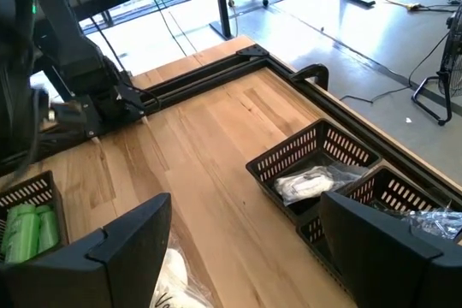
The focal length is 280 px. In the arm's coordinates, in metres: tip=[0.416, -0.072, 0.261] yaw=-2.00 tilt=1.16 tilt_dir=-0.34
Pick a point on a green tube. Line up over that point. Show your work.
Green tube: at (22, 247)
Going straight down, the gripper lands: below the image
Error right in the image ~ -0.327 m
Error up in the image ~ 0.110 m
Image right, in the arm's axes = (cos(yaw), sin(yaw)) = (cos(-2.00), sin(-2.00)) = (-0.416, -0.909)
Image up, in the arm's axes = (-sin(yaw), cos(yaw)) = (0.909, -0.416)
Move = error right * image right + error up * image up = -0.327 * (-0.416, -0.909) + 0.110 * (0.909, -0.416) = (0.236, 0.251) m
Goal = tip + move = (0.416, -0.072) + (0.236, 0.251) = (0.652, 0.179) m
Distance to move = sqrt(0.236**2 + 0.251**2) = 0.345 m
Lined up before the move (within 0.02 m)? 0.345 >= 0.02, so no
